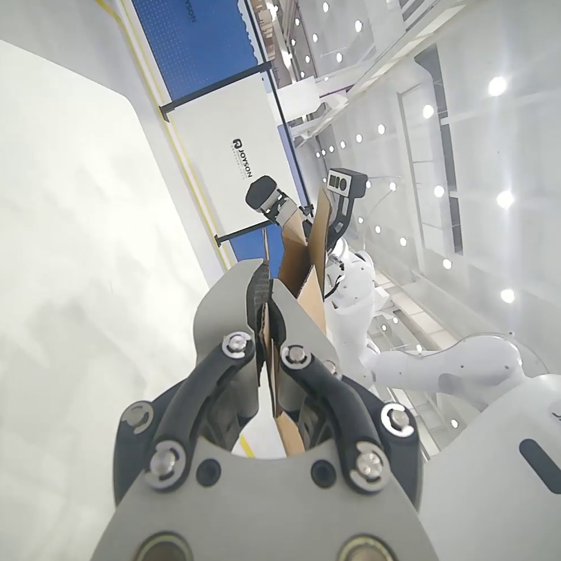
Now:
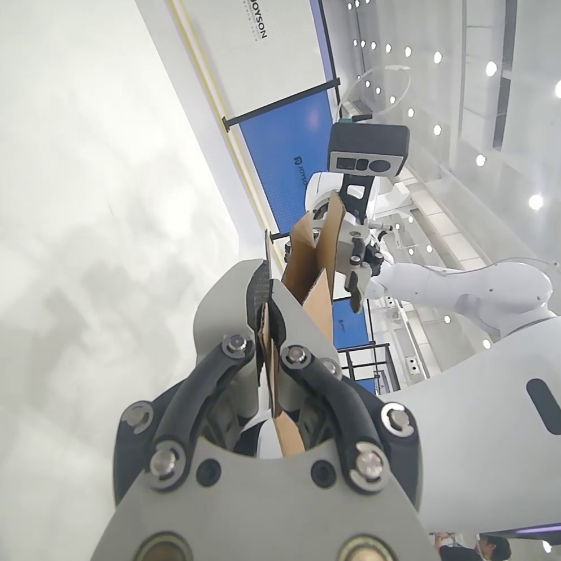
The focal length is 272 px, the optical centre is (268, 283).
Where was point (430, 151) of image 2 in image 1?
[400, 259]
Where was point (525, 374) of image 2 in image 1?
[514, 436]
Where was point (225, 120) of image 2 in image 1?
[217, 237]
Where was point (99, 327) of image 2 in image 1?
[80, 389]
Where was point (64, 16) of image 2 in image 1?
[95, 148]
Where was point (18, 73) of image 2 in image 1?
[55, 180]
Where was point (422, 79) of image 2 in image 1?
[383, 204]
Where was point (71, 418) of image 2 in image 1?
[36, 477]
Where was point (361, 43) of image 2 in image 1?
hidden
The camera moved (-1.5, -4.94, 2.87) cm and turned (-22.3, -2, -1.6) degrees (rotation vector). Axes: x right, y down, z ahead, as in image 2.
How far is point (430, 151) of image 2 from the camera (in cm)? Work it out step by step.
In image 1: (400, 259)
Lens distortion: too large to triangulate
Estimated depth ≈ 563.8 cm
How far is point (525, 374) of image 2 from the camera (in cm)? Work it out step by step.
In image 1: (514, 436)
Lens distortion: too large to triangulate
Estimated depth ≈ 33.8 cm
